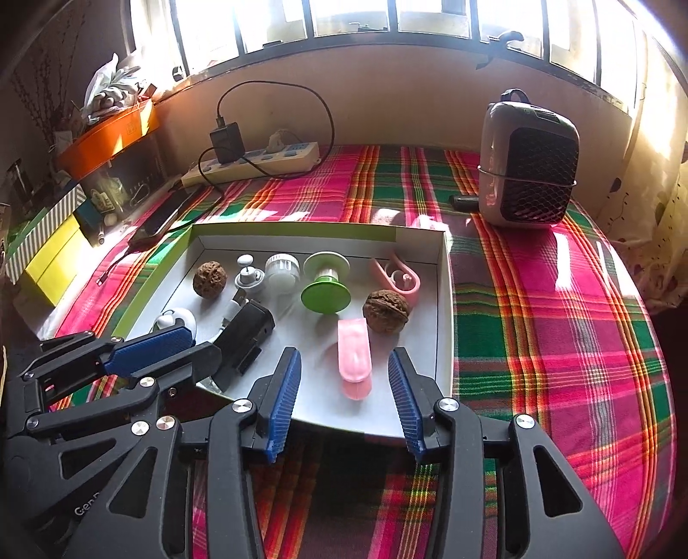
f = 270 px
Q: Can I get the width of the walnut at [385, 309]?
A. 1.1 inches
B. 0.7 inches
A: A
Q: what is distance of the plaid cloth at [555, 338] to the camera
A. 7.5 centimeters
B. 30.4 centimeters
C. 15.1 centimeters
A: C
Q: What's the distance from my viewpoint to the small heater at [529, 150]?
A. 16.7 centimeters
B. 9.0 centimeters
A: A
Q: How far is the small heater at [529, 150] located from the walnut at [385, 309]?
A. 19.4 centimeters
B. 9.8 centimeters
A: A
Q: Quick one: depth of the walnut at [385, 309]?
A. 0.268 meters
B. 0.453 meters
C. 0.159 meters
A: C
